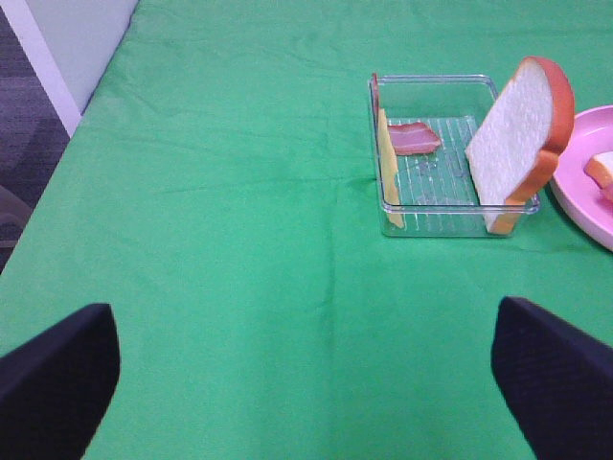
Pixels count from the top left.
Estimate how far from the lens the spot at (404, 444) is. A rough figure will do.
Roughly 0.33 m.

how far away is the spot at (238, 28) from the camera in this shot
A rough figure will do.
The spot at (238, 28) sits about 0.68 m away.

which of the spot at (557, 301) and the spot at (204, 45) does the camera see from farther away
The spot at (204, 45), I'd say.

depth of the spot at (370, 172)
A rough figure will do.
The spot at (370, 172) sits about 0.49 m away.

